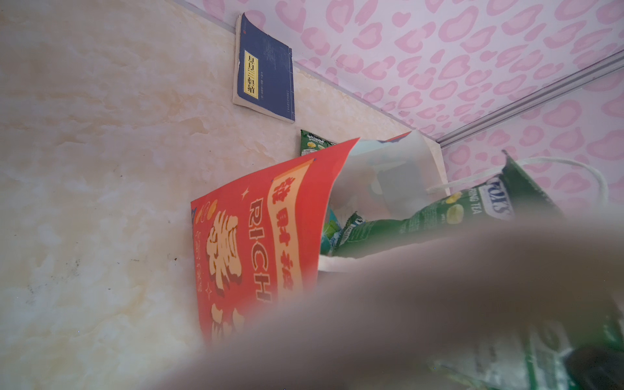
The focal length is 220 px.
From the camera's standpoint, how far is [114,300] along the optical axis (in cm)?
25.3

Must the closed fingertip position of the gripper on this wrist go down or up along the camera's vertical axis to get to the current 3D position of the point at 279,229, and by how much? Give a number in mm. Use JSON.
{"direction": "up", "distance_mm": 29}

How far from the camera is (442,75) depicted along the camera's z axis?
59.7cm

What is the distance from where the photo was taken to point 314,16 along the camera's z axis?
45.4cm

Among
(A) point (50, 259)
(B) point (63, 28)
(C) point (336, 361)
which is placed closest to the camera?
(C) point (336, 361)

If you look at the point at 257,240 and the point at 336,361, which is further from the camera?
the point at 257,240

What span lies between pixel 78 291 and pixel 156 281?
0.071 m

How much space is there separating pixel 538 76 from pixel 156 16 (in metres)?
0.930

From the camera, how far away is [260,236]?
161mm

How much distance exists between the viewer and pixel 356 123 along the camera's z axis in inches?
23.40

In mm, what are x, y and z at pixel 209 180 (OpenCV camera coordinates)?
(-151, -21, 345)

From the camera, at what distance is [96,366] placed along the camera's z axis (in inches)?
9.16

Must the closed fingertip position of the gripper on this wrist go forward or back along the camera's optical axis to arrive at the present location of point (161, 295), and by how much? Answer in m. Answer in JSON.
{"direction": "forward", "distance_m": 0.183}

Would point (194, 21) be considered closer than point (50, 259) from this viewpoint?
No

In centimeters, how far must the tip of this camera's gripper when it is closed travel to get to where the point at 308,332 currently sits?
0.5

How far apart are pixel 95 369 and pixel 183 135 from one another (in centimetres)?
28.6

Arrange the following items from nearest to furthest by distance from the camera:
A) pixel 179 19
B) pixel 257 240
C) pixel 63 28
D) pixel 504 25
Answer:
pixel 257 240 < pixel 63 28 < pixel 179 19 < pixel 504 25

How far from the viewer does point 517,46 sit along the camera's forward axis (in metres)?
0.522

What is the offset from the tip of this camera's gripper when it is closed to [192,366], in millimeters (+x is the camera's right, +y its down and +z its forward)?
(-137, 146, 172)

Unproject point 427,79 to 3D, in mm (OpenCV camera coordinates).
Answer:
(345, -303, 608)

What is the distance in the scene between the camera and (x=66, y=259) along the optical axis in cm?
24.1

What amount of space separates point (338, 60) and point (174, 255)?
0.537m

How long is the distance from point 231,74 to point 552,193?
89.8cm

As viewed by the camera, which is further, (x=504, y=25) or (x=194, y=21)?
(x=504, y=25)

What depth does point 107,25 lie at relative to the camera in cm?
32.2

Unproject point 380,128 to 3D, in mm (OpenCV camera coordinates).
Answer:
(226, -185, 649)

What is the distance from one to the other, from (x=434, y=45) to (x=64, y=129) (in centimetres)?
70.5
